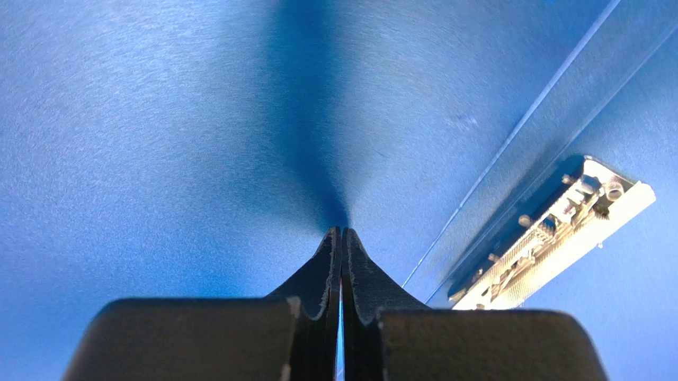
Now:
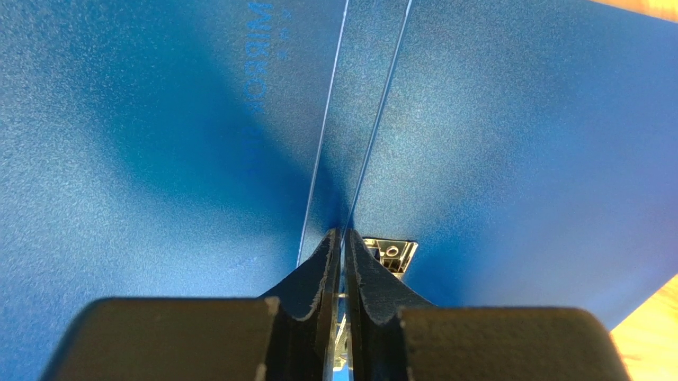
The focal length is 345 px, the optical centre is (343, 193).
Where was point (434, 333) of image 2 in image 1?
on the gripper
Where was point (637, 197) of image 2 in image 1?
out of view
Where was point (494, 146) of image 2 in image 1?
out of view
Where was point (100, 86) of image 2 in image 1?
out of view
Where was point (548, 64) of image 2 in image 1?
out of view
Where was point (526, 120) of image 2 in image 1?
out of view
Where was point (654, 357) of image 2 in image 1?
out of view
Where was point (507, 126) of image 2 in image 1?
out of view
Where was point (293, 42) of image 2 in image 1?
out of view
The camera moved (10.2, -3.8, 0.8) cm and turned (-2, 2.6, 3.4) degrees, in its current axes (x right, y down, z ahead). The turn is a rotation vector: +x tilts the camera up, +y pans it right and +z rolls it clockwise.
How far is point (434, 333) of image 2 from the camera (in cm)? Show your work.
Match in image 1: it moves with the camera, so can't triangulate
Depth ≈ 3.1 cm
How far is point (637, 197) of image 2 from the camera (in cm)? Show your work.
Match in image 1: out of view, so can't triangulate
Depth ≈ 16.9 cm
